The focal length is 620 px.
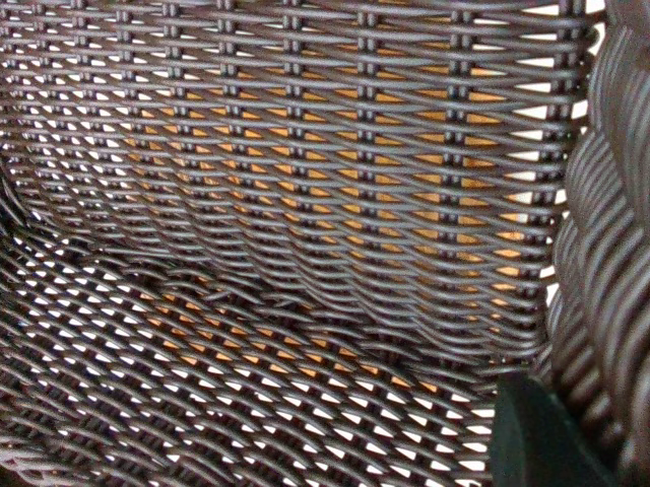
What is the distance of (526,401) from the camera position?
108 millimetres

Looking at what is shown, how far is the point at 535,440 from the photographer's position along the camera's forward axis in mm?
96

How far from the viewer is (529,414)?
0.104m

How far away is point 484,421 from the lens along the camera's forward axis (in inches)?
8.38

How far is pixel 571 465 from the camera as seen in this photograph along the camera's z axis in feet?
0.297

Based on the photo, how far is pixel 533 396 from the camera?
110 millimetres

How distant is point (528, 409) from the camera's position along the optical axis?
10.6cm
